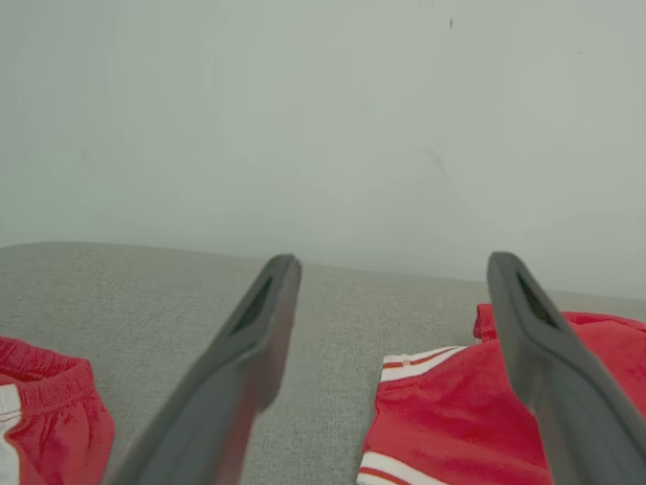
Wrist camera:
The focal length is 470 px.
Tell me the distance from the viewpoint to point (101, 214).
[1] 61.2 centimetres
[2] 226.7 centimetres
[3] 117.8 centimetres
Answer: 1
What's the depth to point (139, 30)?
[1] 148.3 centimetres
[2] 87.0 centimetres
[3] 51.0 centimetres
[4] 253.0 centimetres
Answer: 3
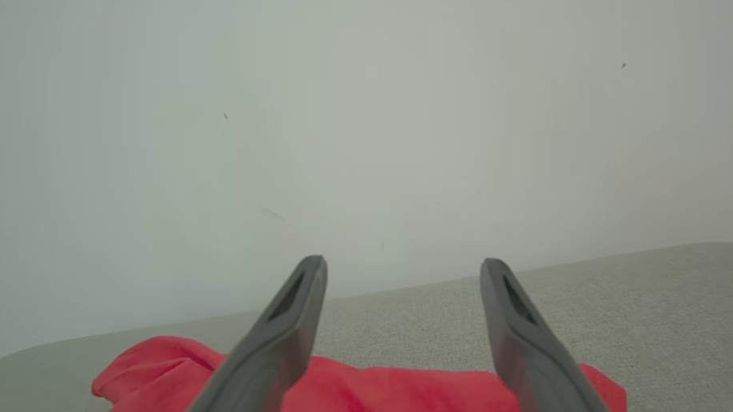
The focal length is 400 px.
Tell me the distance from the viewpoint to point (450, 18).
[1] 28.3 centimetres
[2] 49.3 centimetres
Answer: 2
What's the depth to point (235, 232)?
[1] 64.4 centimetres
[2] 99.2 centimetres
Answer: 1
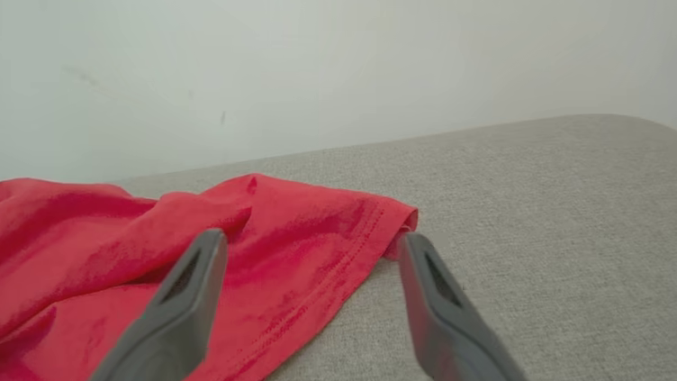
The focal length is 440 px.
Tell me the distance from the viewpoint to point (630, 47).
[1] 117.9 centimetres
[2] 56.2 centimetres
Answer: 2
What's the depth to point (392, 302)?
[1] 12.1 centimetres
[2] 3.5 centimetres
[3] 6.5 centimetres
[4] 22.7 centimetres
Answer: 4
